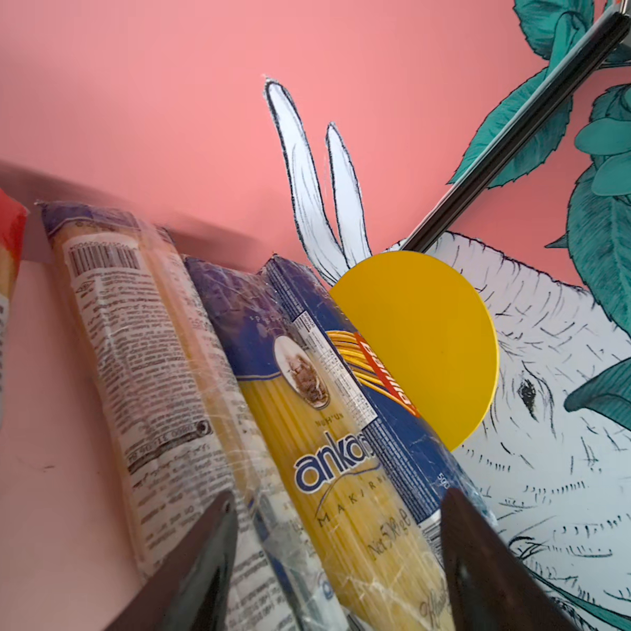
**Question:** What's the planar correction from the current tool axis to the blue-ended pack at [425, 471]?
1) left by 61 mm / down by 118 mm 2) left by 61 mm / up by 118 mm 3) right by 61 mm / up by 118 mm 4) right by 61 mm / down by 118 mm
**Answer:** 4

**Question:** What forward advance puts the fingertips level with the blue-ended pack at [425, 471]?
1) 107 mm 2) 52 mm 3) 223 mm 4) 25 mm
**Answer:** 1

